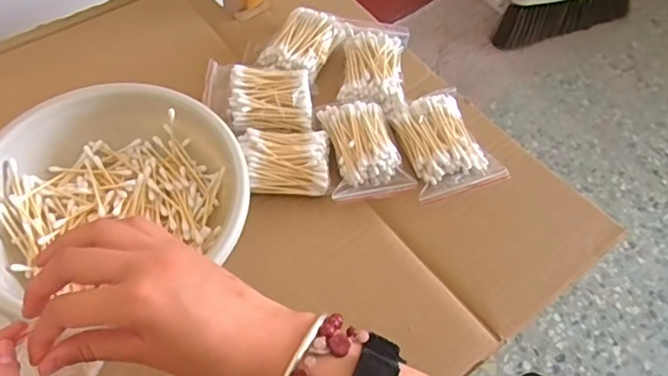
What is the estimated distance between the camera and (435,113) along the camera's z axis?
0.466 meters

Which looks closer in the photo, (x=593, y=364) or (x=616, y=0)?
(x=593, y=364)

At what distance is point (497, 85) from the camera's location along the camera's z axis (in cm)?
111.8

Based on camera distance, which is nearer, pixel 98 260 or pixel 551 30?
pixel 98 260

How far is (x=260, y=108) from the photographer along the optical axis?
0.466 metres

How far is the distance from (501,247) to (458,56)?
2.693 ft

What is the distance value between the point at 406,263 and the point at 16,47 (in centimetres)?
43.2

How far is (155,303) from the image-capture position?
24.5cm

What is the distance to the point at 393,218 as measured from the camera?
1.437 ft

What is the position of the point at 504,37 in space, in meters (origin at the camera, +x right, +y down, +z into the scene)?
(0.387, -0.340, 1.172)

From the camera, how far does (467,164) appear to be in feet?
1.457

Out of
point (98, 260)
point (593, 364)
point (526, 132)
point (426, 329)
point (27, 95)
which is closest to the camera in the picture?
point (98, 260)

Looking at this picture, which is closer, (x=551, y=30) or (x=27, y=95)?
(x=27, y=95)

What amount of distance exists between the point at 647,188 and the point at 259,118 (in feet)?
2.866

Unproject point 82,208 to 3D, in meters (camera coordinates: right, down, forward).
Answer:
(-0.196, 0.016, 0.403)

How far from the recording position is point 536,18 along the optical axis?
3.798ft

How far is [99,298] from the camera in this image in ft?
0.798

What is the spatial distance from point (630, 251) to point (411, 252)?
70.2cm

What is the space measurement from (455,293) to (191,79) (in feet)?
1.096

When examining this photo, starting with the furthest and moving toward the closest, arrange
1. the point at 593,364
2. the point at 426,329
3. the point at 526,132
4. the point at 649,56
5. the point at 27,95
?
the point at 649,56
the point at 526,132
the point at 593,364
the point at 27,95
the point at 426,329

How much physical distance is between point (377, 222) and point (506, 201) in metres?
0.111

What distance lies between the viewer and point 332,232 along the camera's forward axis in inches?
16.95

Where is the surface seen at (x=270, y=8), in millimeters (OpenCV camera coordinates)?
(-68, -195, 560)
